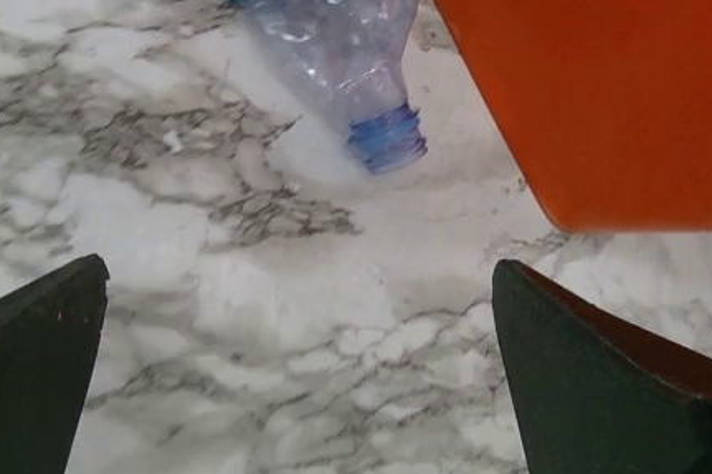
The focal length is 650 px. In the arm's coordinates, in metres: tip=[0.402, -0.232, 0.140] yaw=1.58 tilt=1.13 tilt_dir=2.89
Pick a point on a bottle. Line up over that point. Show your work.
Bottle: pixel (352, 45)
Going straight down, the gripper lands at: (164, 292)
Gap right in the image ≈ 0.076 m
Gap up in the image ≈ 0.111 m
Image right, in the arm's axes = (cos(yaw), sin(yaw)) = (cos(1.58), sin(1.58)) = (-0.009, 1.000)
Image up, in the arm's axes = (-sin(yaw), cos(yaw)) = (-1.000, -0.009)
Move = gap right * image right + gap up * image up = 0.076 * (-0.009, 1.000) + 0.111 * (-1.000, -0.009) = (-0.112, 0.075) m
New position = tip + move = (0.402, -0.232) + (-0.112, 0.075) = (0.290, -0.157) m
Distance to move = sqrt((-0.112)^2 + 0.075^2) = 0.135 m
Lined up before the move (within 0.02 m)? 0.135 >= 0.02, so no
